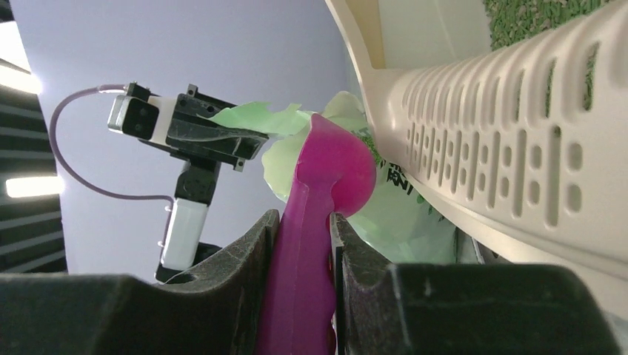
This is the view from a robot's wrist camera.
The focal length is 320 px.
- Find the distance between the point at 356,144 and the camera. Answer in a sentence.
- The point at 356,144 lies at roughly 190 mm from the camera.
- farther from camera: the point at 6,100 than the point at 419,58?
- Yep
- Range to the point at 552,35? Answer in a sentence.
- Seen from the camera, the point at 552,35 lies at a depth of 90 mm.
